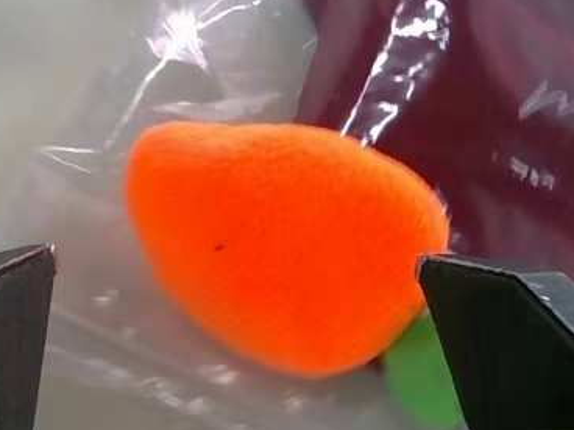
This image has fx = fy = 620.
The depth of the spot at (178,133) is 0.141 metres.
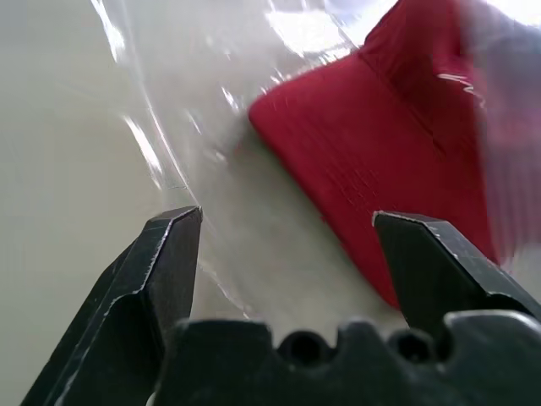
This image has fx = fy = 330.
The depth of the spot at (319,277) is 0.138 metres.
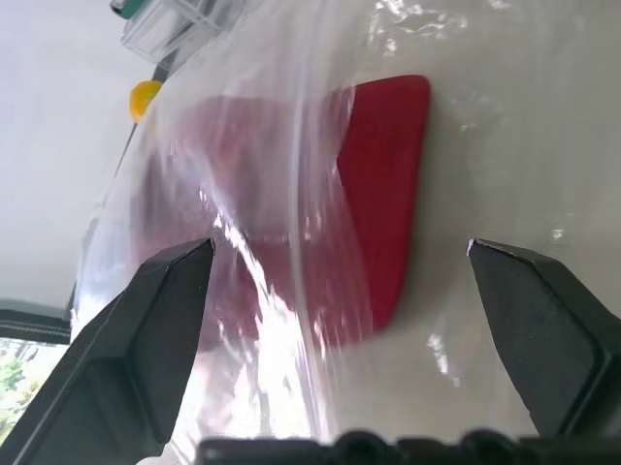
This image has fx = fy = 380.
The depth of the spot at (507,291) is 0.086 metres.
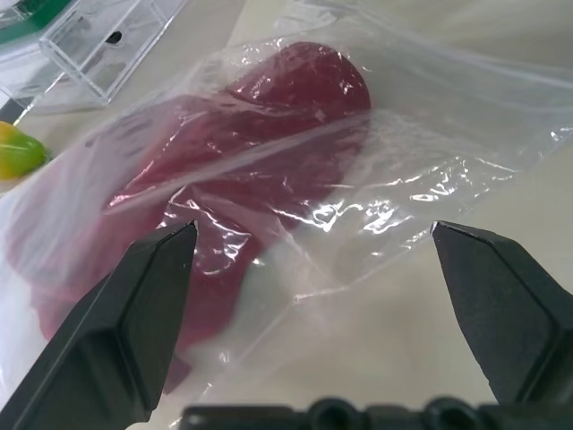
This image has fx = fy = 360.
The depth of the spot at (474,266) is 0.083 metres.
